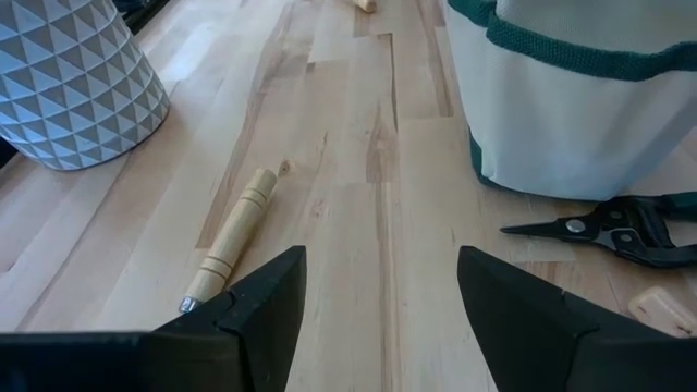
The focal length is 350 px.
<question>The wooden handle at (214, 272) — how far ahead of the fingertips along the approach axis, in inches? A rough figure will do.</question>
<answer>3 in ahead.</answer>
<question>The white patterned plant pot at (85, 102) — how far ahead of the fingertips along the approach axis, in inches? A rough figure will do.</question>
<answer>7 in ahead.</answer>
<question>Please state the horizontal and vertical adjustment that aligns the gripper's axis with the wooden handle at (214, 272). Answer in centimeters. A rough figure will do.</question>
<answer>Shift 9 cm left and 5 cm down.</answer>
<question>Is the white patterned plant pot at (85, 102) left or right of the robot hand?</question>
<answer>Left, no doubt.</answer>
